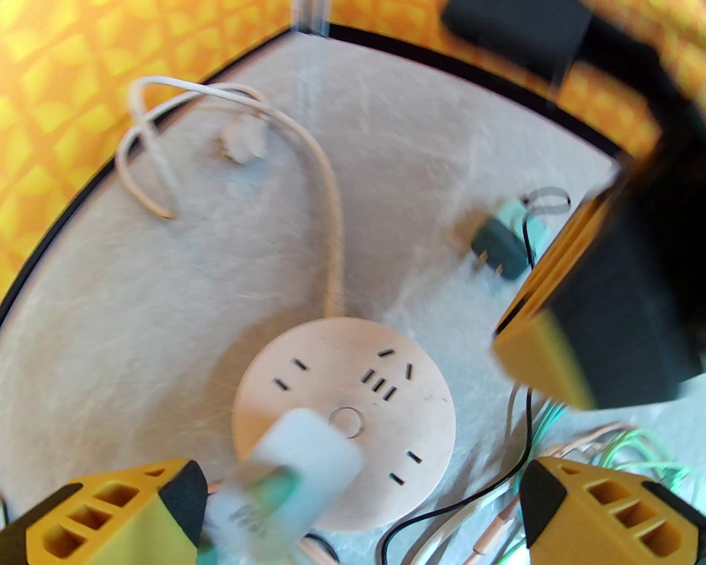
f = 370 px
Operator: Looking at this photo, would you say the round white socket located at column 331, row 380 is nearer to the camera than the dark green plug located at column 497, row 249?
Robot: Yep
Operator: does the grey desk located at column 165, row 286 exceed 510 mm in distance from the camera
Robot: Nope
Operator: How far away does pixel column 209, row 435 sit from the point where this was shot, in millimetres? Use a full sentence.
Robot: The camera is separated from pixel column 209, row 435 by 174 mm.
